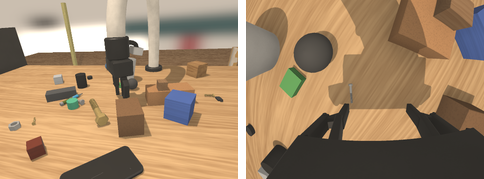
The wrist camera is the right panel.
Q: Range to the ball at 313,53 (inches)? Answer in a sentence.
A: Measured from the camera, the ball at 313,53 is 4 in away.
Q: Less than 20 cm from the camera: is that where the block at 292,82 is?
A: Yes.
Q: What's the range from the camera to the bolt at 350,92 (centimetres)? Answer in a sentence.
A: Measured from the camera, the bolt at 350,92 is 15 cm away.
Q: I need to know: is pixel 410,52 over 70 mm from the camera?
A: Yes.
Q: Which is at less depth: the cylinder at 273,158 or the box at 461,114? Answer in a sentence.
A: Of the cylinder at 273,158 and the box at 461,114, the camera is closer to the box.
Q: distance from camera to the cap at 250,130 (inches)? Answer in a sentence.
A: The cap at 250,130 lies at roughly 6 in from the camera.
